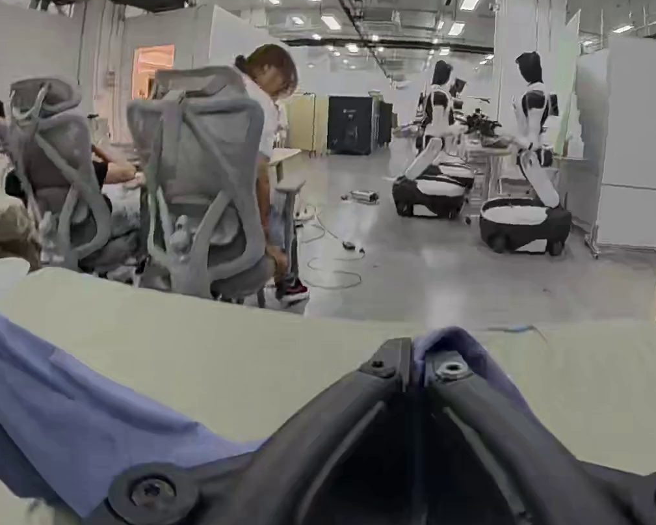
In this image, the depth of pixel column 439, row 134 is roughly 3.12 metres.
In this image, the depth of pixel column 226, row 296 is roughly 1.25 metres.
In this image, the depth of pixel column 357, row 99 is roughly 6.87 metres.
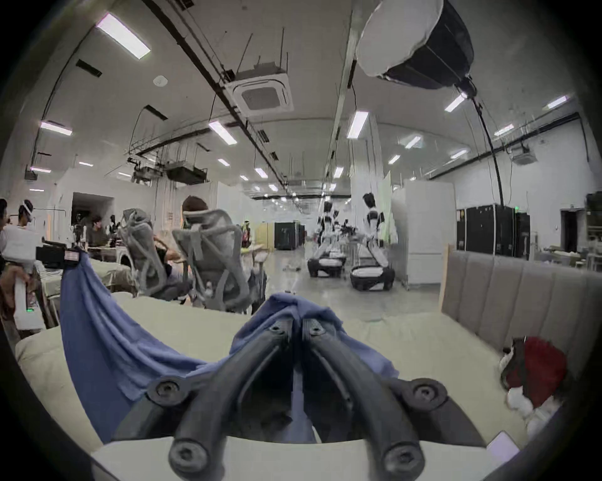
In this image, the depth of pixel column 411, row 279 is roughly 2.53 metres.
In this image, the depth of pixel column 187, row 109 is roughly 3.83 metres.
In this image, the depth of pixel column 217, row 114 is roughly 4.31 metres.
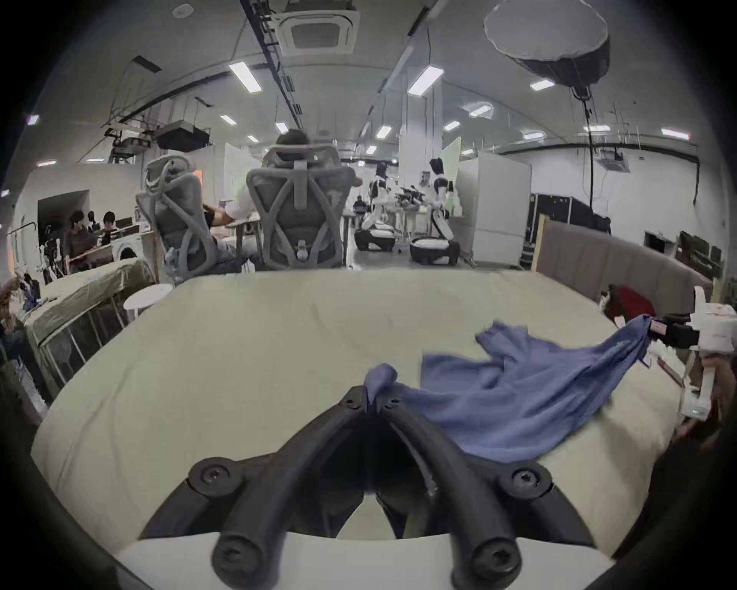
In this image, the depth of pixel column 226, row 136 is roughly 4.83 metres.
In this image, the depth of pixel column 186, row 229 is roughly 0.88 metres.
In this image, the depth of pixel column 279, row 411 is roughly 0.28 metres.
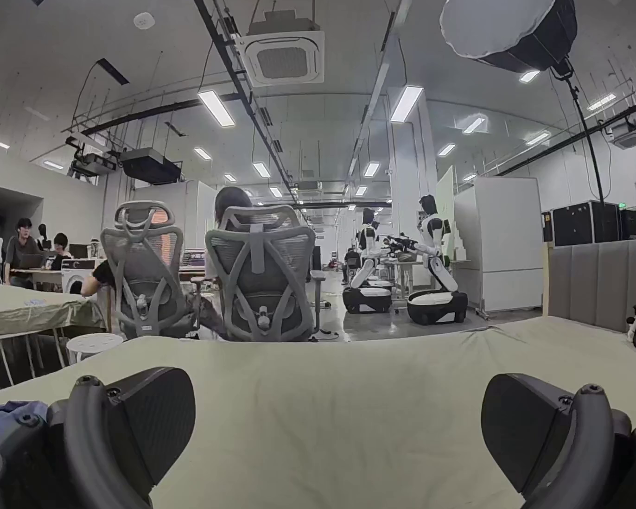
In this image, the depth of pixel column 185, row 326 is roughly 1.40 metres.
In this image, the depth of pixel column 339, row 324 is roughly 3.13 metres.
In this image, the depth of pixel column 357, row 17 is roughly 3.29 metres.
